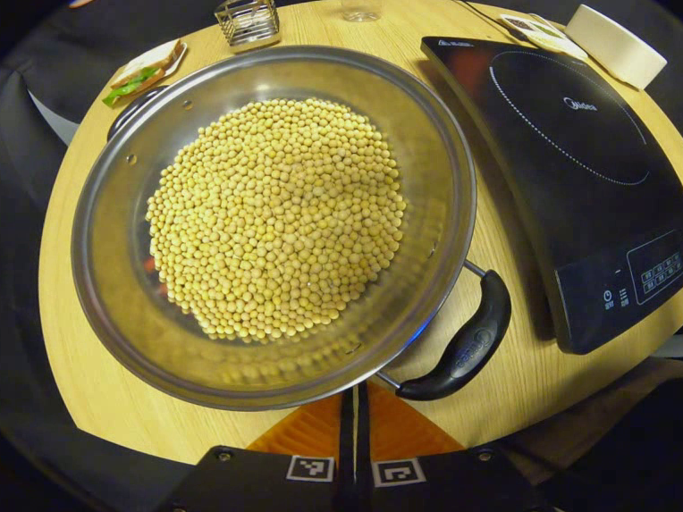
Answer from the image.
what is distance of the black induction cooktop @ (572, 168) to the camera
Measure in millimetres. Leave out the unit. 153
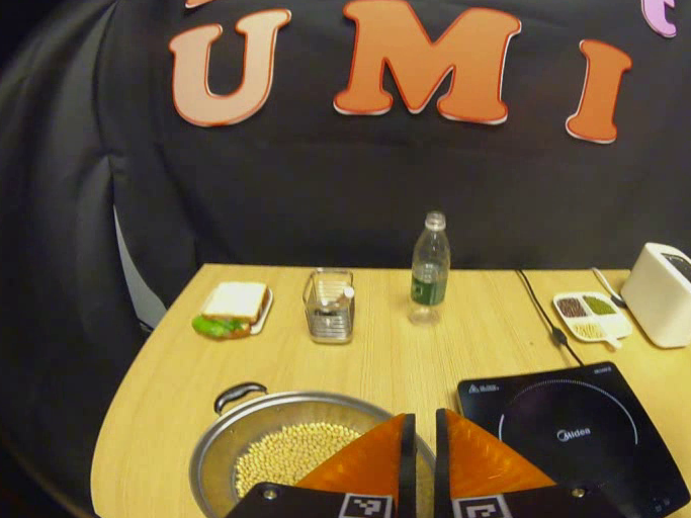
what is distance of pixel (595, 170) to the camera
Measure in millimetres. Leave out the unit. 464
